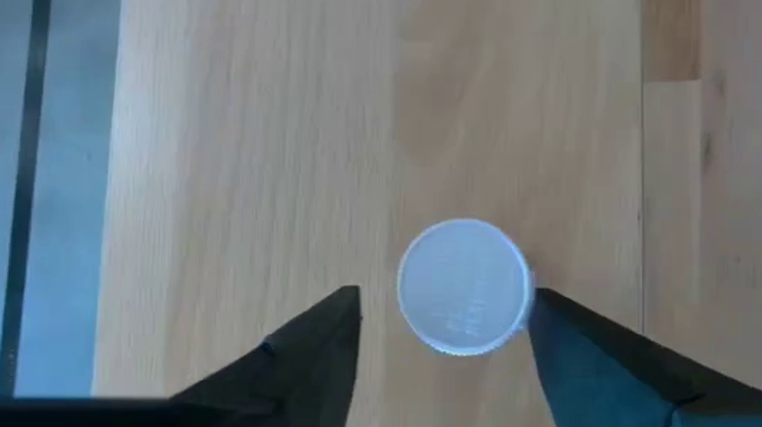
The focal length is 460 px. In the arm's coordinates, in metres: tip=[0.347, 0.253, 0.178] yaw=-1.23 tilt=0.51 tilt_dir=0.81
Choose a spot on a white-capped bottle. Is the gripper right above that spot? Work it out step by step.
White-capped bottle: at (465, 286)
Spot straight below the gripper: (455, 310)
Gap right in the image ≈ 0.005 m
Gap up in the image ≈ 0.006 m
Image right, in the arm's axes = (cos(yaw), sin(yaw)) = (cos(-1.23), sin(-1.23)) = (0.334, -0.942)
Image up, in the arm's axes = (-sin(yaw), cos(yaw)) = (0.942, 0.334)
Move = gap right · image right + gap up · image up = 0.005 · (0.334, -0.942) + 0.006 · (0.942, 0.334) = (0.007, -0.003) m
Goal = tip + move = (0.347, 0.253) + (0.007, -0.003) = (0.354, 0.250) m
Length of the move = √(0.007² + (-0.003)²) = 0.008 m
Lined up (within 0.02 m)? 0.008 < 0.02, so yes
